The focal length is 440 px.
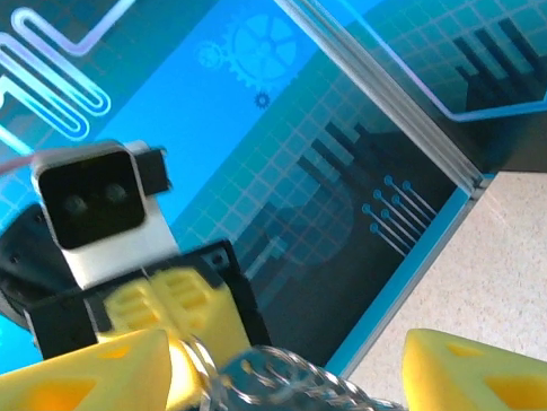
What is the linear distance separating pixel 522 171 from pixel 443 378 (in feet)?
2.736

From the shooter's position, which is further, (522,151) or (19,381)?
(522,151)

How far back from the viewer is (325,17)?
2.567ft

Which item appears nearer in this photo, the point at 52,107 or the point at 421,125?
the point at 52,107

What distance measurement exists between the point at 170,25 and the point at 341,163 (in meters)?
0.396

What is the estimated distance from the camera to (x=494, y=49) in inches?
23.08

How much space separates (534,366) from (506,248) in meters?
0.706

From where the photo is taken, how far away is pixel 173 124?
2.496 feet

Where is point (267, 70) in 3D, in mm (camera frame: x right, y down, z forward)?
(-10, -246, 794)

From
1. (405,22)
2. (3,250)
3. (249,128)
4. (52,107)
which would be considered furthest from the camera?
(249,128)

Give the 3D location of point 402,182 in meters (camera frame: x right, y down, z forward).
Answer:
(0.260, -0.047, 0.889)

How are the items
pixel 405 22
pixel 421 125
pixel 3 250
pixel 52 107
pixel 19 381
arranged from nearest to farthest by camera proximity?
pixel 19 381 < pixel 3 250 < pixel 405 22 < pixel 52 107 < pixel 421 125

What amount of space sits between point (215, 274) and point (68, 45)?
2.180 ft

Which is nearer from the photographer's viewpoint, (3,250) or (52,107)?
(3,250)

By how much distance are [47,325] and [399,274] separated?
78.6 centimetres

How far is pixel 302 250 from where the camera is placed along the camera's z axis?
0.852 m

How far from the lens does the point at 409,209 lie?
901 millimetres

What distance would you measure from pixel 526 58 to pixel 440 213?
41.3cm

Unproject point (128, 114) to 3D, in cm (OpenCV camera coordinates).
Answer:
(-24.5, -15.3, 73.9)

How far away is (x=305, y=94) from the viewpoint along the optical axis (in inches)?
32.20

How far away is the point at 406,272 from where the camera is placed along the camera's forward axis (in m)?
0.878

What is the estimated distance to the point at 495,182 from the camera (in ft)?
2.712

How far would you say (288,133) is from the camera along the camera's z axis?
818mm
